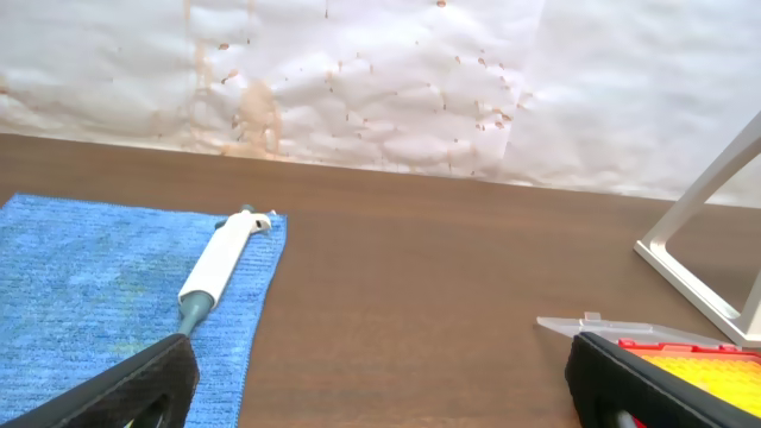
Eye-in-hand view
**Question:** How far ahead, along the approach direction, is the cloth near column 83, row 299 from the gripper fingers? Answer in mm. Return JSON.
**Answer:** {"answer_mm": 163}

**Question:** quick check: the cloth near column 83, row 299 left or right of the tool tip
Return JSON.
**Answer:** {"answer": "left"}

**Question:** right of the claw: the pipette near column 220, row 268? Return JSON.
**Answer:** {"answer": false}

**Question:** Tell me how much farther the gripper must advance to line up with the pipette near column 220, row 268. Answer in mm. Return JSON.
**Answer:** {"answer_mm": 201}

